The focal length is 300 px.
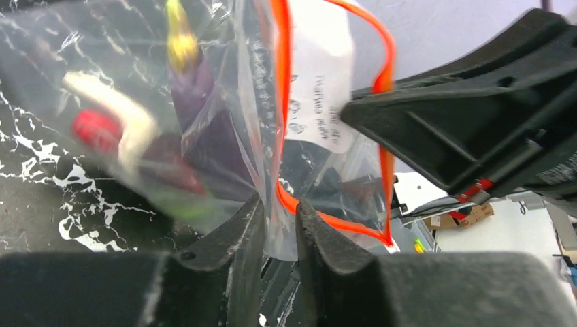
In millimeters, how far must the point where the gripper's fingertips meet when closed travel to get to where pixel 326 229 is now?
49

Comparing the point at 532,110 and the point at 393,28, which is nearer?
the point at 532,110

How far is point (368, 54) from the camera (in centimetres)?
62.3

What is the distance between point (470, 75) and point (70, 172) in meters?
0.34

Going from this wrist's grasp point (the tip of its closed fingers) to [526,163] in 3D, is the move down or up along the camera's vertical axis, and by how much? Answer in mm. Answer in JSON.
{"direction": "up", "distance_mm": 20}

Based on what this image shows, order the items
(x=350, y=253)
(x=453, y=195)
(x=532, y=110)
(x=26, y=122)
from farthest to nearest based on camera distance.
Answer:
(x=26, y=122)
(x=453, y=195)
(x=532, y=110)
(x=350, y=253)

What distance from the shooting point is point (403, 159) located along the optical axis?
0.570 feet

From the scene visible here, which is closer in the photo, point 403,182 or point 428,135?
point 428,135

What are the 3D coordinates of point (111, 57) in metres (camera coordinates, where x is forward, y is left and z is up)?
(0.353, 0.208, 0.132)

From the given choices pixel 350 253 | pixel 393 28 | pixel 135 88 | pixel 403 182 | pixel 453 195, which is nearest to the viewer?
pixel 350 253

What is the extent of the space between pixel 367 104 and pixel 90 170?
288 millimetres

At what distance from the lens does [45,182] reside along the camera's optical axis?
0.27 meters

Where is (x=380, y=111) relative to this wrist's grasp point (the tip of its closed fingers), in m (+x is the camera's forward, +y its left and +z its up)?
(0.011, -0.055, 0.049)

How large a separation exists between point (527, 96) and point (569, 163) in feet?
0.18

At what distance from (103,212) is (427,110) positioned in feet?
1.01

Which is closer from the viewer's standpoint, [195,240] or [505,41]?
[195,240]

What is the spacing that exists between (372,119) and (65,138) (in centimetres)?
30.1

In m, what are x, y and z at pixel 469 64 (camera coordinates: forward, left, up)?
(0.163, -0.104, 0.057)

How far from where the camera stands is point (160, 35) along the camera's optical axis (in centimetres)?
41.3

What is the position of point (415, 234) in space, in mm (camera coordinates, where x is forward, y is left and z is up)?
(852, -384, -197)

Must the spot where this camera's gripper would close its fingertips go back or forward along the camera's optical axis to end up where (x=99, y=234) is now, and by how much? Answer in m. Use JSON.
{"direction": "forward", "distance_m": 0.143}

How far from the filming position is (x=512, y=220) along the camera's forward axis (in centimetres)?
244.2

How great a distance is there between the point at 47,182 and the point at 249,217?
269 millimetres

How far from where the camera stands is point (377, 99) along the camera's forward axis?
158mm

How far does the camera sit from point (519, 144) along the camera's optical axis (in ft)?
0.50

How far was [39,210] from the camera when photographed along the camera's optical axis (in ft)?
0.87

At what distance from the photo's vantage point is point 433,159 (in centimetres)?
17.5
